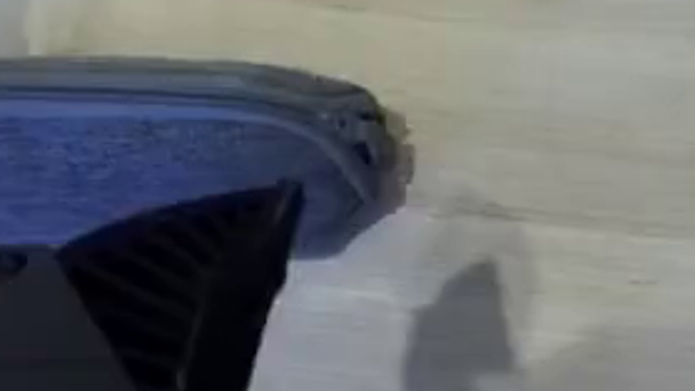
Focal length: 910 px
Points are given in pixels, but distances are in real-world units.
- point column 579, row 247 to point column 437, row 6 dist: 5.3 in
- estimated depth of point column 437, row 6: 17.0 in
- camera-to-point column 571, row 175 distance: 16.0 in
- range point column 499, row 65 to point column 571, row 175: 2.5 in
- depth to point column 653, row 63: 16.1 in
- point column 499, row 65 distance to camera: 16.6 in
